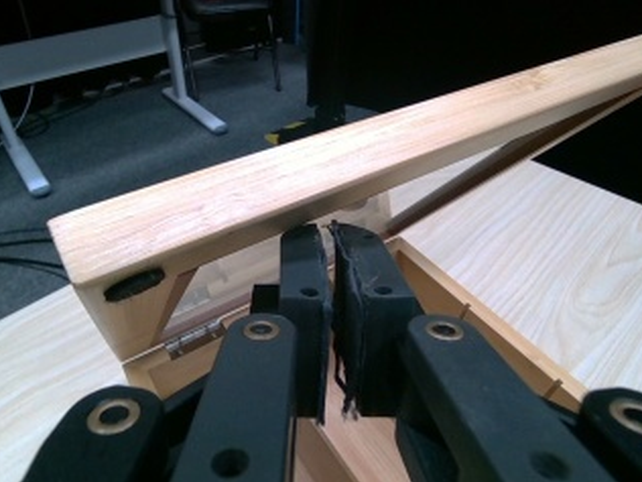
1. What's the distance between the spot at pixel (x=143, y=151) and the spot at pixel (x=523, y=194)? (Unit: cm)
160
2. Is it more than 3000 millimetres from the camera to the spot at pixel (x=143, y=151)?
No
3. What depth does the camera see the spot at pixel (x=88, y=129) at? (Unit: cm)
190
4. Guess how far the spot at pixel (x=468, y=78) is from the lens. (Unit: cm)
129
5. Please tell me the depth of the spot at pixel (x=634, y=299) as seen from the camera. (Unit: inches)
17
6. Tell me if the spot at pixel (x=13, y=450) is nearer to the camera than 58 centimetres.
Yes
